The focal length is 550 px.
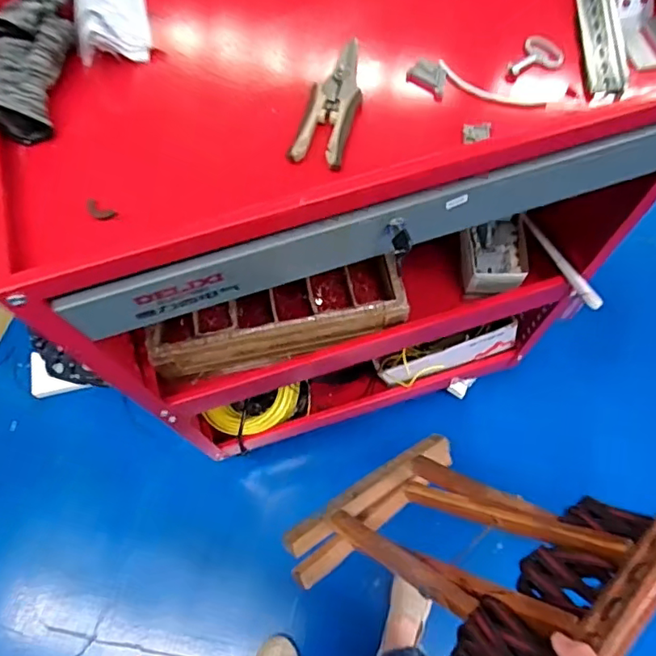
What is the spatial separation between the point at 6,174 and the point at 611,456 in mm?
1301

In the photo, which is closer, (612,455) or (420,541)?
(420,541)

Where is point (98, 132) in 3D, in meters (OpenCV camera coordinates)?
(-0.230, -0.196, 0.551)

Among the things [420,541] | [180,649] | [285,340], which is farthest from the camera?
[180,649]

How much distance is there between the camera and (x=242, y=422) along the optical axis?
110.4 cm

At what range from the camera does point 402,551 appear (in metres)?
0.636

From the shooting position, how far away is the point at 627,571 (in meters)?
0.513

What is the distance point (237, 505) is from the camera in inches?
48.07

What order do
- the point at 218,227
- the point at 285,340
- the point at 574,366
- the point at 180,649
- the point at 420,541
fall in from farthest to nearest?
1. the point at 574,366
2. the point at 180,649
3. the point at 285,340
4. the point at 420,541
5. the point at 218,227

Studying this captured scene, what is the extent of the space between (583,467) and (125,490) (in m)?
1.079

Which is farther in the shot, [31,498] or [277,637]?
[31,498]

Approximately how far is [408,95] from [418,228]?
13.4 cm

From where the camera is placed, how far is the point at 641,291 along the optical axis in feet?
4.408

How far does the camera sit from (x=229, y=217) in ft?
1.638

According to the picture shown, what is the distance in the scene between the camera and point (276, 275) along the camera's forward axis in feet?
1.817

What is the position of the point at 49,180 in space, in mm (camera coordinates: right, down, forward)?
(-264, -140, 522)

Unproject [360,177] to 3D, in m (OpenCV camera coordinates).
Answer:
(0.031, -0.142, 0.517)

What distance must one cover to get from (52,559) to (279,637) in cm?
54.5

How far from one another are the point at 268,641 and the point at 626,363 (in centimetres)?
102.9

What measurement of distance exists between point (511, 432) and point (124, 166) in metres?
1.071

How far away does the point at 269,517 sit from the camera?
1.216m

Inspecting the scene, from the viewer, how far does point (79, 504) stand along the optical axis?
129.7 centimetres

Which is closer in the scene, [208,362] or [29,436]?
[208,362]
